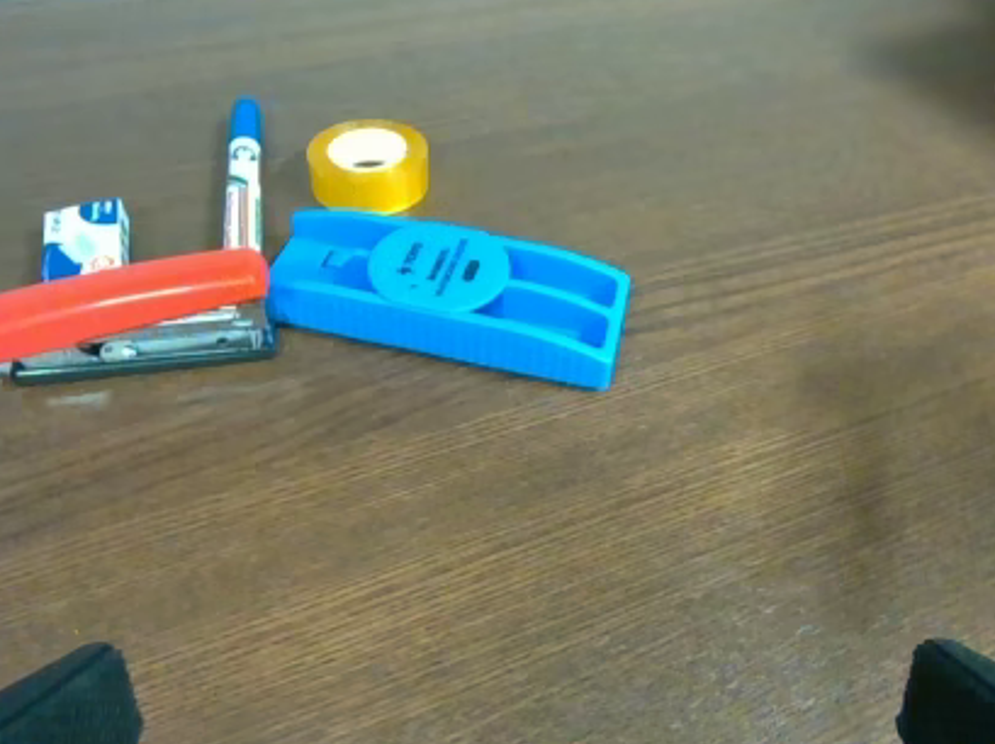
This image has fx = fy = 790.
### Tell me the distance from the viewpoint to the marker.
13.9 inches

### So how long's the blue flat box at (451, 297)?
5.2 inches

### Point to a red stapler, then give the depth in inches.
(115, 312), 10.6 inches

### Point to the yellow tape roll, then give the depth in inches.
(368, 164), 14.0 inches

